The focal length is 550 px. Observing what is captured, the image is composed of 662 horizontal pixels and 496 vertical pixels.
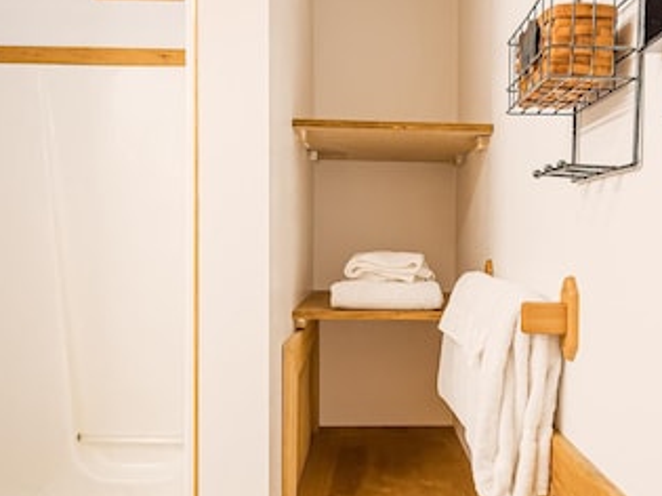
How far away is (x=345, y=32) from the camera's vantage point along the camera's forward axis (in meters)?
1.92

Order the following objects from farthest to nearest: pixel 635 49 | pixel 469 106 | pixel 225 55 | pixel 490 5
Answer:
pixel 469 106 → pixel 490 5 → pixel 225 55 → pixel 635 49

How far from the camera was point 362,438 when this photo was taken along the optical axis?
1.81 m

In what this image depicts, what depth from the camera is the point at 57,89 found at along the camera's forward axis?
1893 mm

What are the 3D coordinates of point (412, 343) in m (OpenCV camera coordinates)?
(0.29, 0.33, 1.89)

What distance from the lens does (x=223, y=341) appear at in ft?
3.73

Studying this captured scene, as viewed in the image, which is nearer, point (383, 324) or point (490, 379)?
point (490, 379)

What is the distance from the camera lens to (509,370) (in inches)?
36.3

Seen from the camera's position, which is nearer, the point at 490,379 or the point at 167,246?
the point at 490,379

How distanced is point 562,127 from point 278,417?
2.73ft

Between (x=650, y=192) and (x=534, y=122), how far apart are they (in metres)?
0.47

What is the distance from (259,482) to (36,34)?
159 cm

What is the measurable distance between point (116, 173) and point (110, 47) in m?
0.41

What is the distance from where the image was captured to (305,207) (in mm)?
1716

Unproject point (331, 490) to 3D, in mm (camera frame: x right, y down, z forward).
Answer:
(10, 616, 1429)

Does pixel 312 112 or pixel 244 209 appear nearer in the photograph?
pixel 244 209

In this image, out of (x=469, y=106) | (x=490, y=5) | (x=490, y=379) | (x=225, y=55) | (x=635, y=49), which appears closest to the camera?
(x=635, y=49)

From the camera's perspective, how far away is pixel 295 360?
1.30 m

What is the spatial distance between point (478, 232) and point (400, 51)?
0.76 m

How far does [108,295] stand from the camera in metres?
1.94

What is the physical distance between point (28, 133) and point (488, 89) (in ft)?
4.81

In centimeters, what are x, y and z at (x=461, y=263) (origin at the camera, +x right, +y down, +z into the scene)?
(44, 5, 179)

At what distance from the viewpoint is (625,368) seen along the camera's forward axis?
0.67 m
